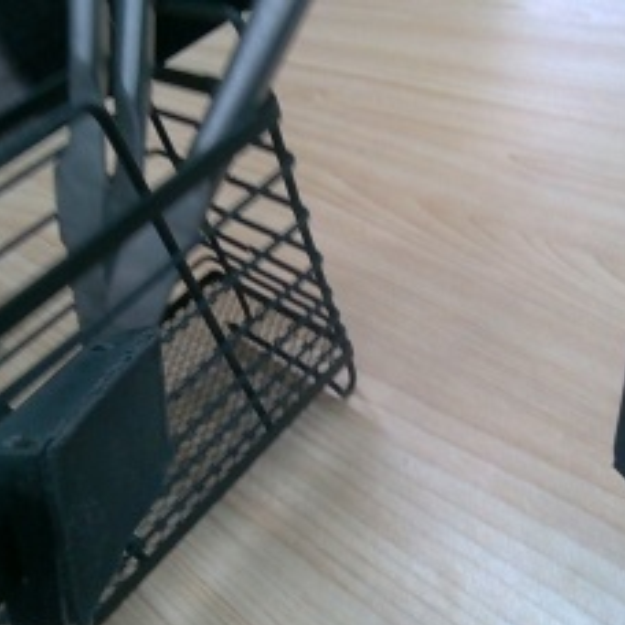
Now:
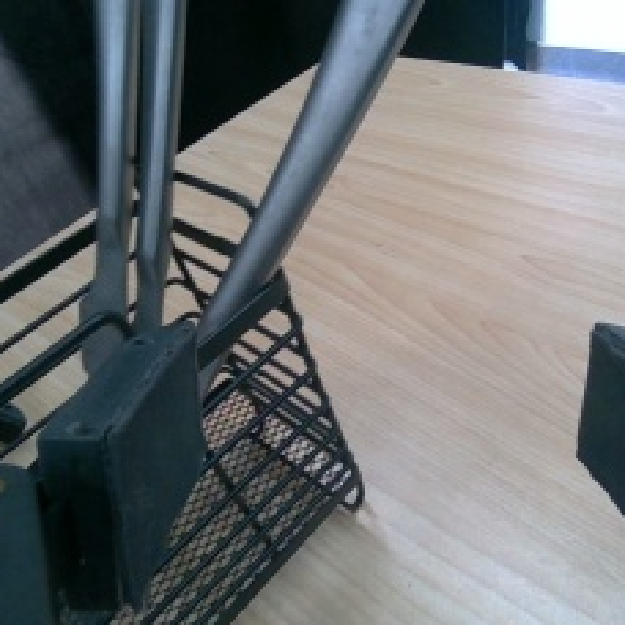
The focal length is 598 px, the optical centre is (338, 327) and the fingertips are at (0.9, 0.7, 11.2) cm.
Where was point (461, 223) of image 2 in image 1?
[446, 127]
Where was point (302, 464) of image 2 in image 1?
[301, 353]
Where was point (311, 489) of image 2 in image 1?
[303, 376]
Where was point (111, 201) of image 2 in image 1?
[89, 45]
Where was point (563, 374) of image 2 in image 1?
[555, 263]
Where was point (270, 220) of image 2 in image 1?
[258, 40]
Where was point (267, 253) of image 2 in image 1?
[258, 74]
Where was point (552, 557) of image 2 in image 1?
[548, 429]
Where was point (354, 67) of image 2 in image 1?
out of view
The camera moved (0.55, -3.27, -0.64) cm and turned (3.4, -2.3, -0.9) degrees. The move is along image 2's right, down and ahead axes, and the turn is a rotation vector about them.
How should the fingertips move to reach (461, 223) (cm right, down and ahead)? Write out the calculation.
In image 1: (446, 127)
Lens distortion: small
With the camera's turn undone = (446, 127) rotated by (-3.4, 2.3, 0.9) degrees = (472, 166)
Parallax in y = 166 - 223 = -57 px
Pixels from centre = 166 - 327 = -161 px
Depth = (focal length * move down - pixels from centre * move ahead) / parallax = (598 * (-3.27) - (-161) * (-0.64)) / (-57) = (-1955.46 - 103.04) / (-57) = -2058.5 / (-57) = 36.1 cm
Right of the camera = (x - centre x) * depth / focal length = (461 - 338) * 36.1 / 598 = 7.4 cm
Down from the camera = (y - centre y) * depth / focal length = (223 - 327) * 36.1 / 598 = -6.3 cm
From the fingertips = (right, down, depth) - fingertips = (7.4, -6.3, 36.1) - (0.9, 0.7, 11.2) = (6.5, -7.0, 24.9) cm
If I closed now, would that point be between the fingertips? no
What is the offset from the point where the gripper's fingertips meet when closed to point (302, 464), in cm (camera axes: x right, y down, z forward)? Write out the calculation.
In image 1: (301, 353)
Lens distortion: small
With the camera's turn undone = (301, 353) rotated by (-3.4, 2.3, 0.9) degrees = (324, 388)
Parallax in y = 388 - 464 = -76 px
Pixels from centre = 388 - 327 = 61 px
Depth = (focal length * move down - pixels from centre * move ahead) / parallax = (598 * (-3.27) - 61 * (-0.64)) / (-76) = (-1955.46 - (-39.04)) / (-76) = -1916.42 / (-76) = 25.2 cm
Right of the camera = (x - centre x) * depth / focal length = (302 - 338) * 25.2 / 598 = -1.5 cm
Down from the camera = (y - centre y) * depth / focal length = (464 - 327) * 25.2 / 598 = 5.8 cm
From the fingertips = (right, down, depth) - fingertips = (-1.5, 5.8, 25.2) - (0.9, 0.7, 11.2) = (-2.4, 5.1, 14.0) cm
If I closed now, would that point be between the fingertips? no
